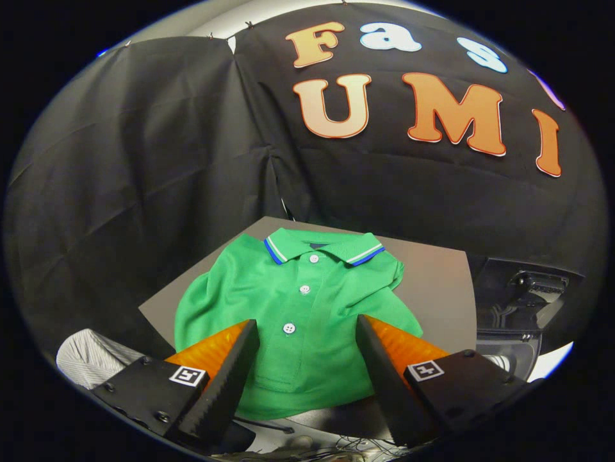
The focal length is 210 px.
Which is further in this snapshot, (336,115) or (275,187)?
(275,187)

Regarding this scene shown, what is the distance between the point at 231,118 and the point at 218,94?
0.534 feet

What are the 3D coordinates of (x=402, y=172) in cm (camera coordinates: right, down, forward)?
(36.8, -26.4, 72.9)

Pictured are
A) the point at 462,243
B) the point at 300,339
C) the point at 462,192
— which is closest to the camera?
the point at 300,339

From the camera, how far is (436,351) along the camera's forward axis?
78 mm

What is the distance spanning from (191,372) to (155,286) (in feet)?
2.622

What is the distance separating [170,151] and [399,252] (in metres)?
0.816

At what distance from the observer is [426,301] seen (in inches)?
8.01

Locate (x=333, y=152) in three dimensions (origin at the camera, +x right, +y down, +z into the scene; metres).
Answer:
(0.113, -0.394, 0.856)

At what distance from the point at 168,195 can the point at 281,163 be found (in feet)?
1.962

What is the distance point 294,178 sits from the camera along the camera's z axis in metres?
1.068

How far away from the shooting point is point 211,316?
0.559 ft

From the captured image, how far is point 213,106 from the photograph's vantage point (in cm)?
69.5

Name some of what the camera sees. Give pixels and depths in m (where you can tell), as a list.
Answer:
- collar (326, 247)
- small square black-and-white marker (189, 376): 0.056 m
- green polo shirt (300, 321)
- grey board (441, 282): 0.228 m
- black cloth wall (147, 160): 0.540 m

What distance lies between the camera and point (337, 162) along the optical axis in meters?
0.873

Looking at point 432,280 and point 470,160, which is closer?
point 432,280

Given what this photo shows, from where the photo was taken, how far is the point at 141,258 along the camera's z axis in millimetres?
578

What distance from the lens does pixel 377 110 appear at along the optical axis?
644mm
